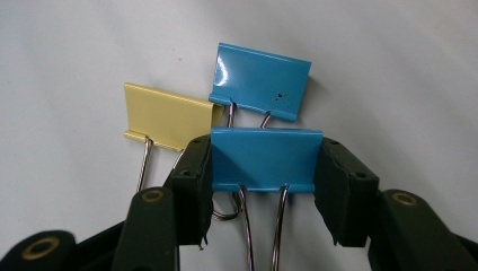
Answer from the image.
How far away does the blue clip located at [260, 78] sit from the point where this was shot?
10.7 cm
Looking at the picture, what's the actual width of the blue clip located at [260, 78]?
2.5 cm
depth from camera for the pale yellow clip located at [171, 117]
10.6 cm
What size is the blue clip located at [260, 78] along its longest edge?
3.9 cm
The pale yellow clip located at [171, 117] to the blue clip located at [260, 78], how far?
4.2 cm
